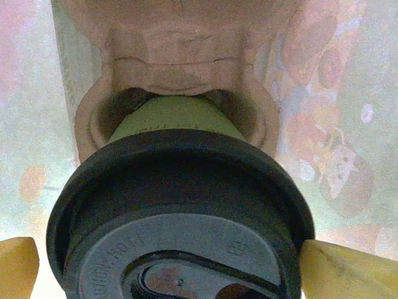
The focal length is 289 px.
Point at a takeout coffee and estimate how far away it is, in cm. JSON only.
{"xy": [178, 224], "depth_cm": 7.3}
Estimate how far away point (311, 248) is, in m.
0.088
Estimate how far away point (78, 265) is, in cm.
8.0
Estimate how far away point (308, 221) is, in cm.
9.1
